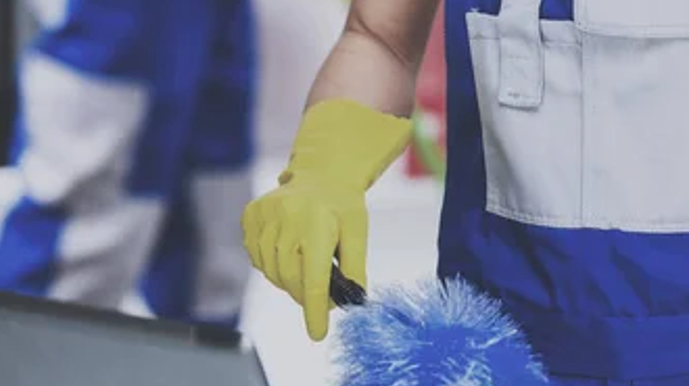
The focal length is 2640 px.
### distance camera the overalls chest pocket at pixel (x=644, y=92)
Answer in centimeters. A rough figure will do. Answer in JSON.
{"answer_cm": 212}

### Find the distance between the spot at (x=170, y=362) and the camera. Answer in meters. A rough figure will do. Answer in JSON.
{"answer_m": 1.46}

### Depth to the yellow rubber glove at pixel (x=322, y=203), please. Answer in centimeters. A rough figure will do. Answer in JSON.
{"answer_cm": 206}

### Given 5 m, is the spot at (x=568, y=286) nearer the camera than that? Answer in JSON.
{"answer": true}

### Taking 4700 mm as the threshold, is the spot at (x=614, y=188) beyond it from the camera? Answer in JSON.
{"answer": false}

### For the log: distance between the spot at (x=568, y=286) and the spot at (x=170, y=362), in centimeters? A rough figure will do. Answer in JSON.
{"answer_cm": 73}

